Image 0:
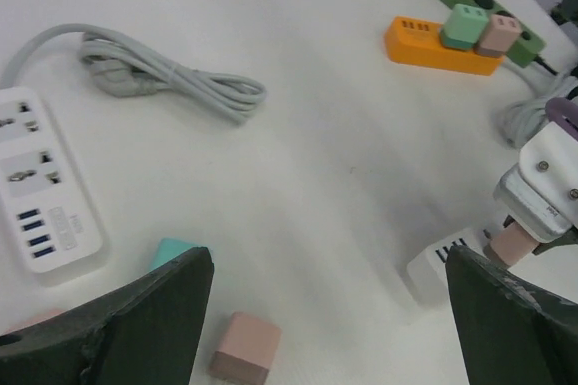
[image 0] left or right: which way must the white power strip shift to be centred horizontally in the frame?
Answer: right
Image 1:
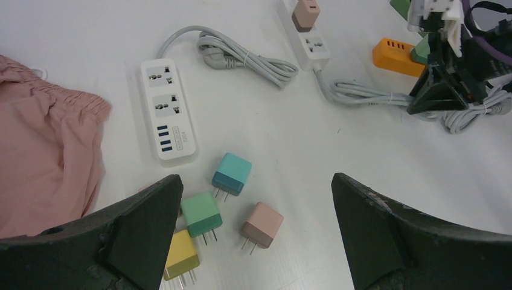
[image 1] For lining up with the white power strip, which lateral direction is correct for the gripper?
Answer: left
